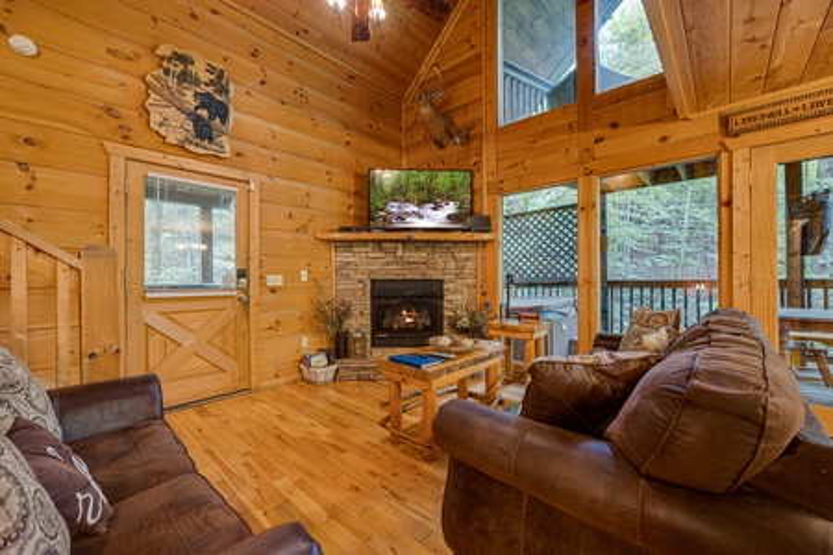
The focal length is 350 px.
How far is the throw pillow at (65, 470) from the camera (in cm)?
91.7
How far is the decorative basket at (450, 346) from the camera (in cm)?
254.3
